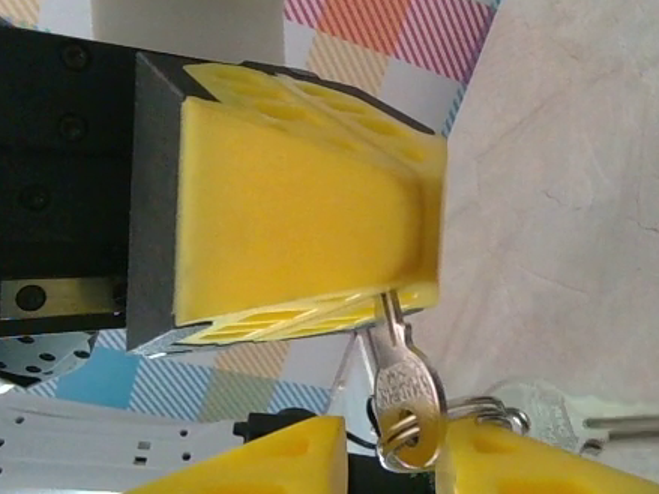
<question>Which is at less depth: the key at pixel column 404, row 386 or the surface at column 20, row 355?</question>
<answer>The key at pixel column 404, row 386.</answer>
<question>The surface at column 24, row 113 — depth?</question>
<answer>124 millimetres.</answer>
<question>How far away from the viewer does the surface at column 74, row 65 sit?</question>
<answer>127 millimetres.</answer>
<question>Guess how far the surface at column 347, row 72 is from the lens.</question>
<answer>642 millimetres.</answer>
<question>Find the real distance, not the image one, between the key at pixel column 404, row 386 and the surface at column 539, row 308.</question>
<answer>320 millimetres.</answer>
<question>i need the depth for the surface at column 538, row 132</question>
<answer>434 millimetres.</answer>
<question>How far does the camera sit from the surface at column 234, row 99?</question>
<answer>94 millimetres.</answer>
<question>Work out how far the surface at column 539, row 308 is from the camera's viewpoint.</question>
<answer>378 millimetres.</answer>
